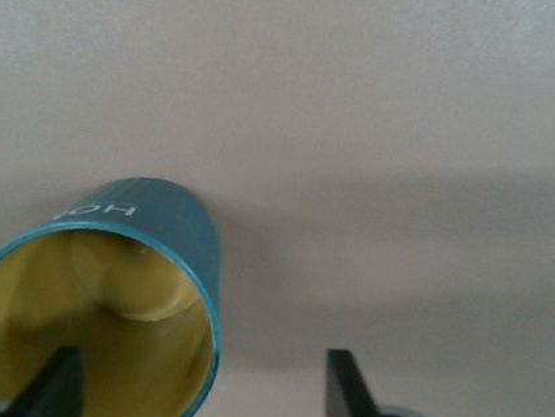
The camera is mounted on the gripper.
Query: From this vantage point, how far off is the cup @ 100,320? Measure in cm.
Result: 24.9 centimeters.
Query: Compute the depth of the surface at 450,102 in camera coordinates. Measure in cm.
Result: 24.7 centimeters.
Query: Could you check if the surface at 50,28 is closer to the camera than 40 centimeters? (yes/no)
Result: Yes.
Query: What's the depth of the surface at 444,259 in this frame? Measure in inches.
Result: 10.4 inches.
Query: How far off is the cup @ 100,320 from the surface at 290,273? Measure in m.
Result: 0.097 meters.
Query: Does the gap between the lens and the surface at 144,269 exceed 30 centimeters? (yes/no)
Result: No.
